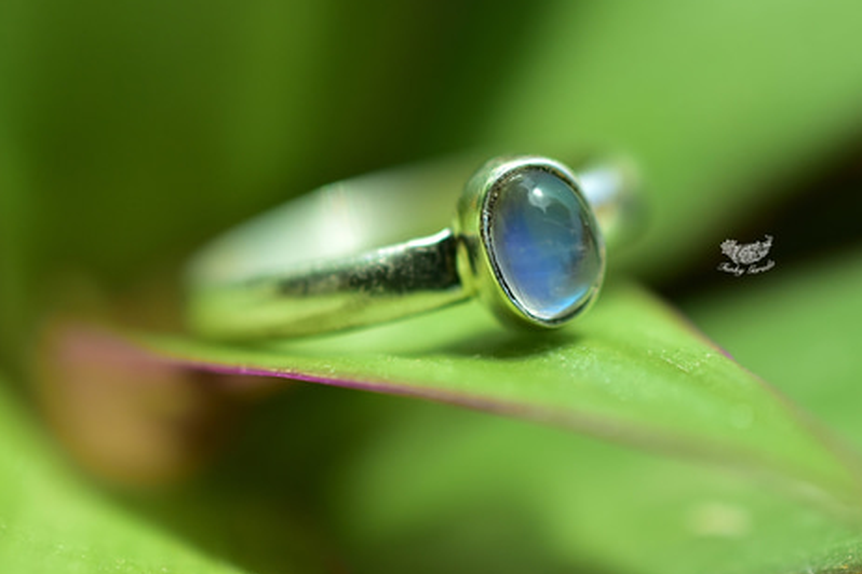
The silver ring is at a depth of 3 inches.
Seen from the camera, the blue gemstone lies at a depth of 3 inches.
The estimated depth of the bezel setting from the camera is 3 inches.
The segment joining the bezel setting at pixel (486, 248) and point (161, 455) has a length of 1 inch.
From the lens, point (505, 433) is about 4 inches away.
The range from the camera to point (328, 401) is 4 inches.
Going straight from point (505, 433) to the blue gemstone at pixel (544, 243) covers 1 inch.
The depth of point (365, 112) is 4 inches.
